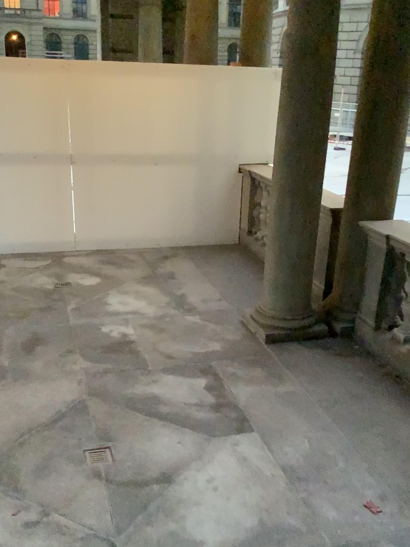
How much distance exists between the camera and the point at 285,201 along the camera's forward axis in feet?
15.6

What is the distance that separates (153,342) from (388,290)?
192cm

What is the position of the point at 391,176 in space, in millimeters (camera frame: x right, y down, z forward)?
(1483, -773, 4872)

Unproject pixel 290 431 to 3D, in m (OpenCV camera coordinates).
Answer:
(0.54, 0.99, 3.76)

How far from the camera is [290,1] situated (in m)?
4.35

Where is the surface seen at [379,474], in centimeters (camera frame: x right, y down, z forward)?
(98, 112, 335)

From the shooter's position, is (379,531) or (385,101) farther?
(385,101)

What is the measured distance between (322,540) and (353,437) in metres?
0.97

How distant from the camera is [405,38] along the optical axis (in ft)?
14.9

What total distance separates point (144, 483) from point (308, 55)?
3112 millimetres

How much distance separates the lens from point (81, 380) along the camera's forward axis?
428cm

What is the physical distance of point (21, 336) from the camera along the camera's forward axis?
4872 mm

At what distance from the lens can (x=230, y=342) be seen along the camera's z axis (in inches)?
194

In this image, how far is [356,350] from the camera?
4894 mm

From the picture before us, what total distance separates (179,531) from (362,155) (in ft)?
11.0

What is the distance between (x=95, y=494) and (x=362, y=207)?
3.13 meters

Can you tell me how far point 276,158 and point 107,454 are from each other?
2.53m

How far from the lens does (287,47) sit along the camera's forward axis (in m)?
4.44

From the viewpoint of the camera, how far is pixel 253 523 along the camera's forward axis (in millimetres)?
2963
